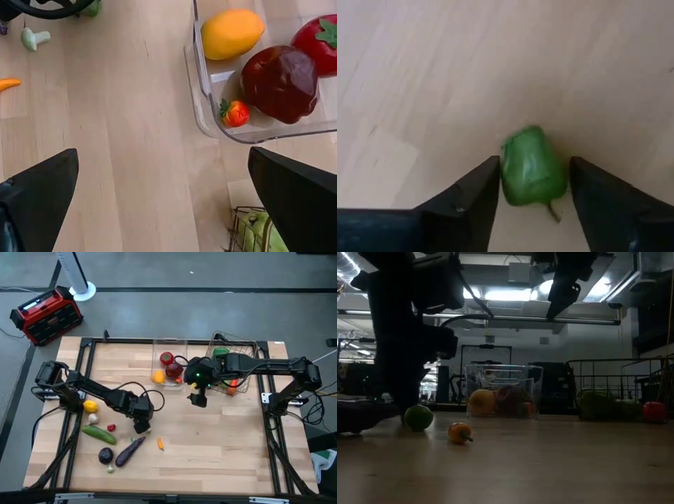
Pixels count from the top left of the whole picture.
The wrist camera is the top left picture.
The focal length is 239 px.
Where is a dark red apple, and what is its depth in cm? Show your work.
Position in the image: (280, 80)
Edge pixels: (266, 114), (298, 49)
Span in the image = √((298 - 266)² + (114 - 49)²) = 72 px
True span ≈ 7.2 cm
Distance from the camera = focal length × true span / span in the image = 239 × 7.2 / 72 = 23.9 cm
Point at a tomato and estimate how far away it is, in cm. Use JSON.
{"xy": [335, 39], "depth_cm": 24.9}
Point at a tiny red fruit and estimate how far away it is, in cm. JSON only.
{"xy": [234, 113], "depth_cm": 27.9}
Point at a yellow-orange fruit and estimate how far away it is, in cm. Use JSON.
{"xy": [232, 32], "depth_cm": 26.6}
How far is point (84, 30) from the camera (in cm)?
32.7
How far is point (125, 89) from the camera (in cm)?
31.6
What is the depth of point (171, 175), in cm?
30.1
